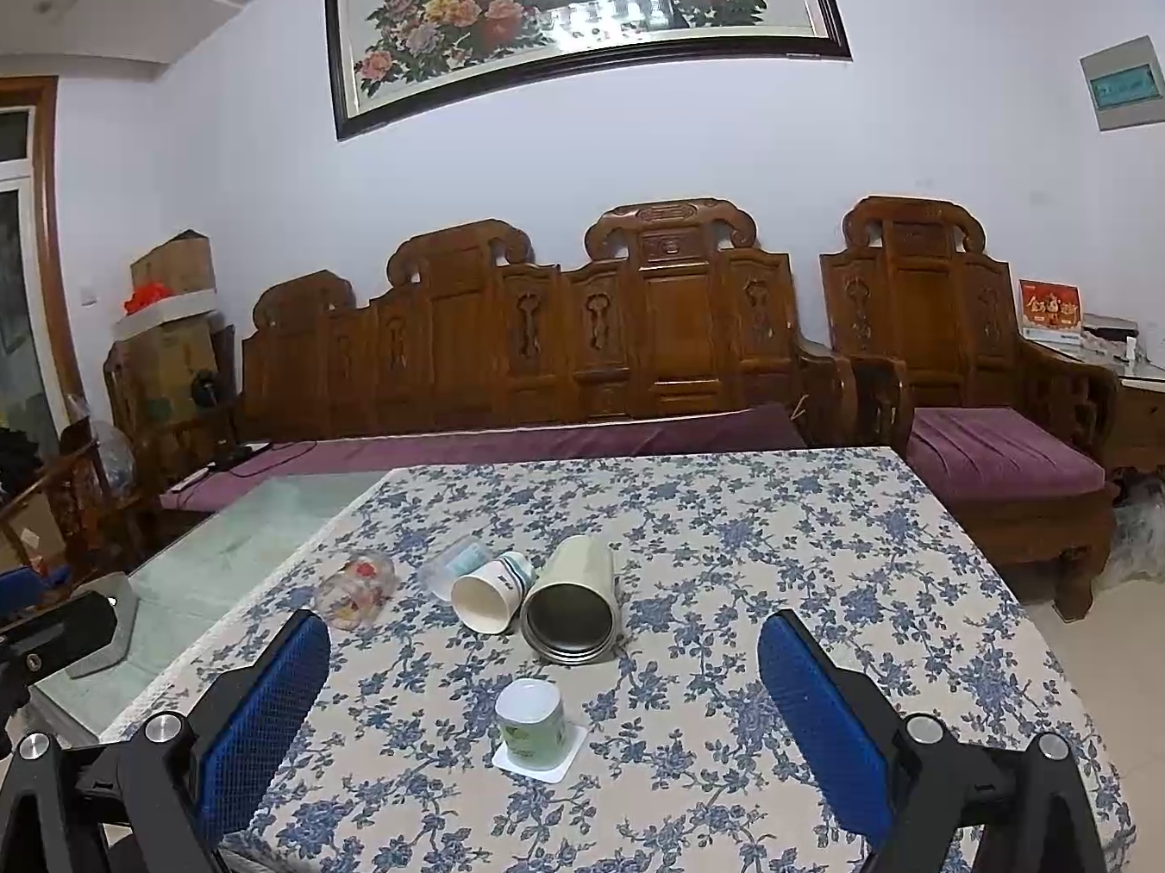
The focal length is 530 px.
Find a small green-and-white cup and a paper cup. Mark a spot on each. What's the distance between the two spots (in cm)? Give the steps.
Small green-and-white cup: pixel (530, 722), depth: about 35.1 cm
Paper cup: pixel (491, 589), depth: about 53.2 cm
Difference across the image: about 7.4 cm
Depth difference = 53.2 - 35.1 = 18.1 cm
Distance = sqrt(difference across the image^2 + depth difference^2) = sqrt(7.4^2 + 18.1^2) = 19.6 cm
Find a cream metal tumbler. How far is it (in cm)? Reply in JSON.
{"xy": [573, 601], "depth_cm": 50.1}
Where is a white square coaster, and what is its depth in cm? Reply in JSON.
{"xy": [559, 772], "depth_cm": 36.7}
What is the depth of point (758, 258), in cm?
140.8
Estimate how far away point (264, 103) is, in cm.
163.3
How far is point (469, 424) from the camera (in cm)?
175.7
